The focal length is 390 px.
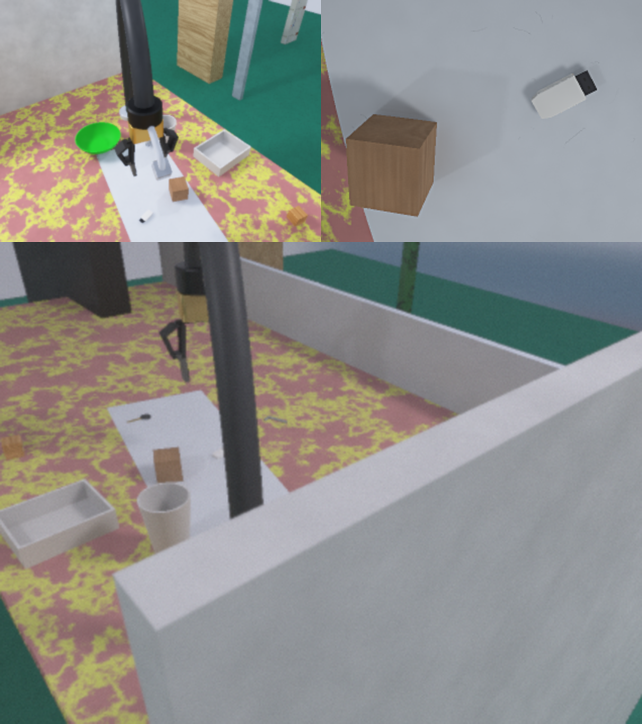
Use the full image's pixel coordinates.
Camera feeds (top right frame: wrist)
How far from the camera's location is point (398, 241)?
308 millimetres

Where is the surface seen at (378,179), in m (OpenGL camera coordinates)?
(-0.064, -0.035, -0.236)

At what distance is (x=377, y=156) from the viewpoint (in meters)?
0.23

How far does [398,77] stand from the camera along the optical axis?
263mm

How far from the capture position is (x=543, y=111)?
0.25 m

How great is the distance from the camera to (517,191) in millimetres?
281

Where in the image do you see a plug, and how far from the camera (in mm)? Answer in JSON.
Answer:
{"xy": [563, 94], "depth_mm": 246}

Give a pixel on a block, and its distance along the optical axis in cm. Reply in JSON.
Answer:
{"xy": [391, 164], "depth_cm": 23.1}

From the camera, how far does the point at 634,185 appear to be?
26.8 centimetres

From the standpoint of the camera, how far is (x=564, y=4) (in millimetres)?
235

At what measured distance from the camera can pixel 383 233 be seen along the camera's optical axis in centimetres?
30.7
